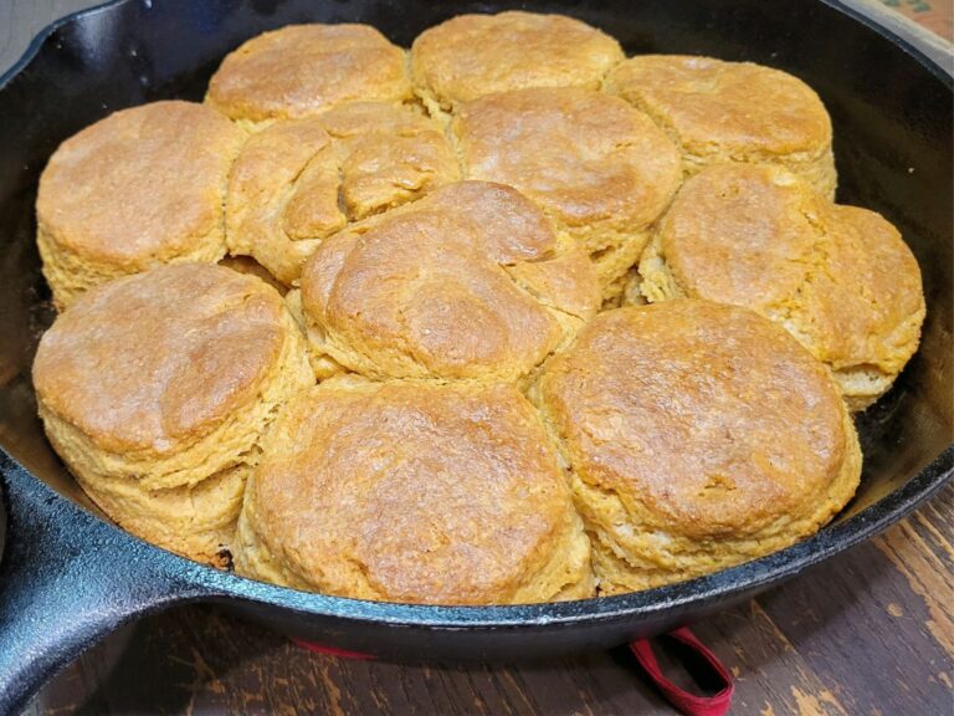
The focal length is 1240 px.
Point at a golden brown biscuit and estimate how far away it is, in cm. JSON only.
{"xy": [414, 497], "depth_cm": 26.6}
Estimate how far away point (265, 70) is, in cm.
37.2
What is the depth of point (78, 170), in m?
0.344
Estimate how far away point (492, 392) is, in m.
0.284
